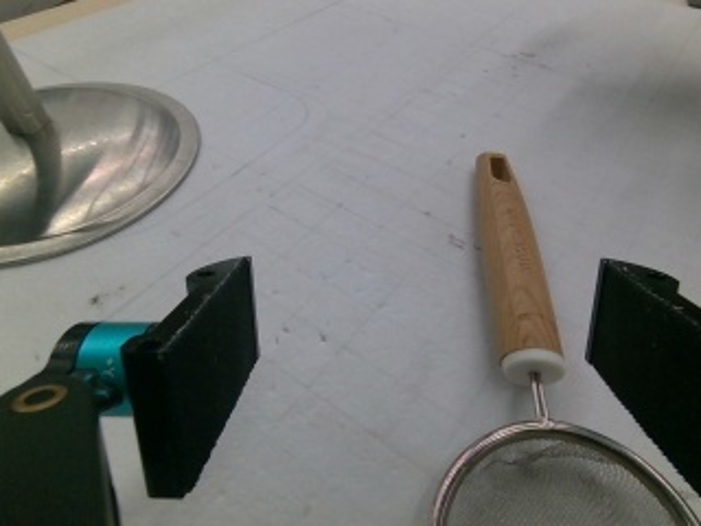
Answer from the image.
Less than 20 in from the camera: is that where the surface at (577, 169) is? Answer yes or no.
Yes.
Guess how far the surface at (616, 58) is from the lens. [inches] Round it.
13 in.
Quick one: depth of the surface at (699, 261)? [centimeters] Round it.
20 cm.
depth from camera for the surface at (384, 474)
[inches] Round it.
6 in.
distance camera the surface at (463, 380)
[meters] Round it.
0.16 m.
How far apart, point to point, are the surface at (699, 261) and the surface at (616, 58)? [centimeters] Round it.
20 cm.
